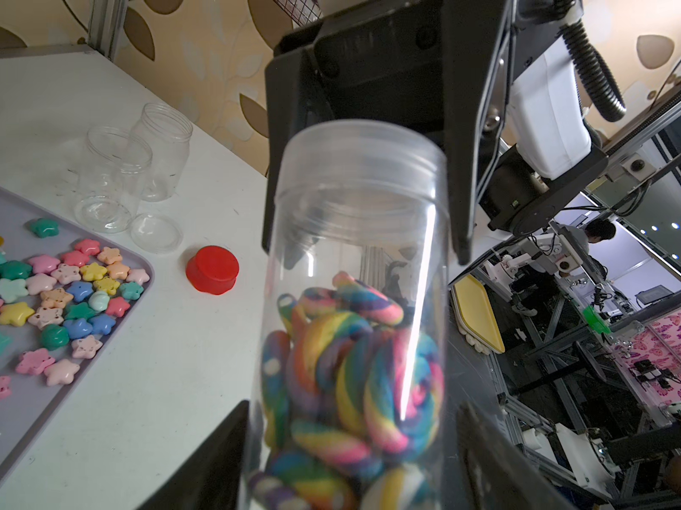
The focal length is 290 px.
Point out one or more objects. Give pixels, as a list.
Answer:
- jar (358, 185)

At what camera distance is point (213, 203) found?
0.557 m

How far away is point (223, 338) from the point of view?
1.362ft

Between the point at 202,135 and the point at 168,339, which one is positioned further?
the point at 202,135

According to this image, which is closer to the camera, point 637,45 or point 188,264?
point 188,264

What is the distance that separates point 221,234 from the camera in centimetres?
52.7

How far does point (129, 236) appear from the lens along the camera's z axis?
1.388 ft

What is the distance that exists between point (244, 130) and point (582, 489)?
124.6cm

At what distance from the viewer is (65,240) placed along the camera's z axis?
0.367 meters

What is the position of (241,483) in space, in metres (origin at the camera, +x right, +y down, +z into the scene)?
(-0.024, 0.052, 0.071)

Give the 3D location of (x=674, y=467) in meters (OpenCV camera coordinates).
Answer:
(0.805, 0.479, 0.635)

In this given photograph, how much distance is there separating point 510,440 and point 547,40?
0.823m

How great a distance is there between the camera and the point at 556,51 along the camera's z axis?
0.718ft

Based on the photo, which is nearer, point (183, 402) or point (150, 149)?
point (183, 402)

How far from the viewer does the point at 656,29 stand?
51.1 centimetres

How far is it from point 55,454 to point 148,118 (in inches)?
14.19

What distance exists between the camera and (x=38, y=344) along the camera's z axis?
0.298 m

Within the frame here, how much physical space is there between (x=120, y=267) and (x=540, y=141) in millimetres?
510
